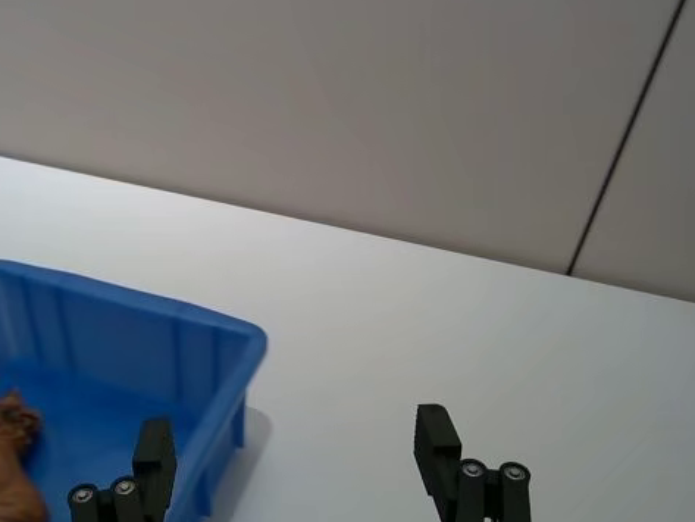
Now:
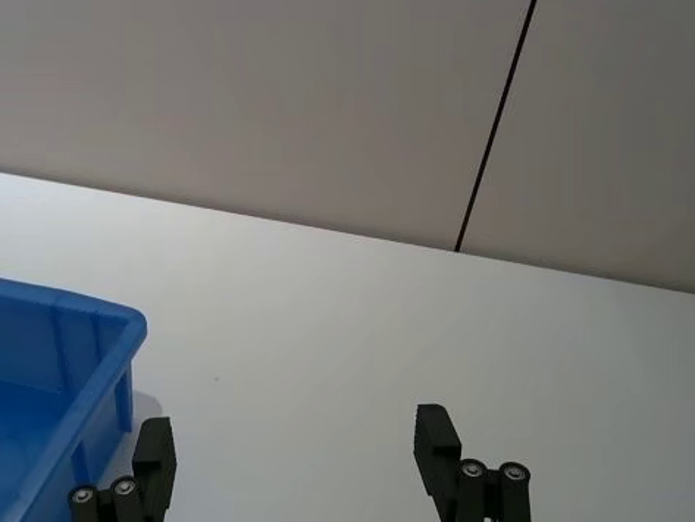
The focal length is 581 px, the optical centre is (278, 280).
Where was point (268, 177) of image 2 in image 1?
[373, 189]
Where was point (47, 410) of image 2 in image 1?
hidden
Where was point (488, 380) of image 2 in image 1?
[614, 414]
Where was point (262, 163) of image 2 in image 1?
[368, 176]
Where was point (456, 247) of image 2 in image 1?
[568, 268]
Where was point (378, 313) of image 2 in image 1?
[490, 336]
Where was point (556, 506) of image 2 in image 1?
out of view
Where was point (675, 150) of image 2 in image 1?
out of view
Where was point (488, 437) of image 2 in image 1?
[617, 478]
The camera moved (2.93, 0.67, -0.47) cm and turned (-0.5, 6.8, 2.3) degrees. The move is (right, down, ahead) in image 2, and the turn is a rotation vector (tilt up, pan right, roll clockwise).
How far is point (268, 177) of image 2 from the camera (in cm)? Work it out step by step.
In image 1: (373, 189)
Lens distortion: small
Without the rotation = (373, 189) rotated by (0.5, -6.8, -2.3) degrees = (300, 183)
Shift in x = 300 − 268 = 32 px
Pixels from centre = 300 − 278 = 22 px
Depth = (focal length × move right − pixels from centre × move ahead) ÷ shift = (581 × 2.93 − 22 × (-0.47)) ÷ 32 = (1702.33 − (-10.34)) ÷ 32 = 1712.67 ÷ 32 = 53.5 cm
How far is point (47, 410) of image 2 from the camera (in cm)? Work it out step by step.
In image 1: hidden, so can't triangulate
Estimated depth ≈ 33.3 cm
